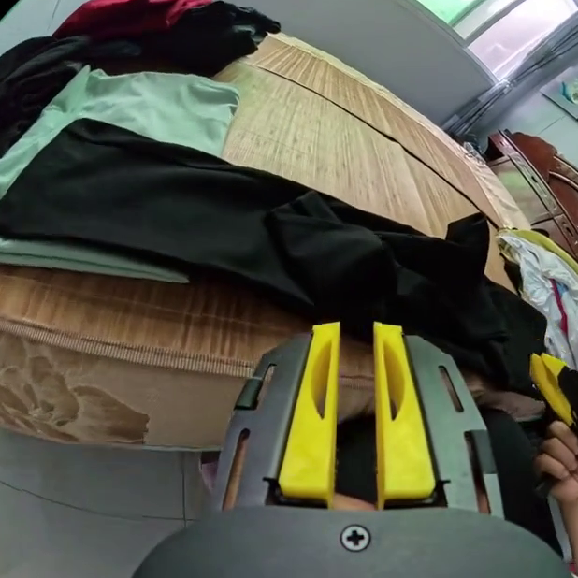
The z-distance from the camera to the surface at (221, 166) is 34cm.
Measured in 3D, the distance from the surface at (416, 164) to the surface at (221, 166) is 76cm.
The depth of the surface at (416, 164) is 81cm.
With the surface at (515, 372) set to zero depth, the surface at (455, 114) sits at 170cm.
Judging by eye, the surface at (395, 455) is 6cm from the camera.
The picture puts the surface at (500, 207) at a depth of 129cm.
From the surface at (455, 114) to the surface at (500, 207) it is 155cm.
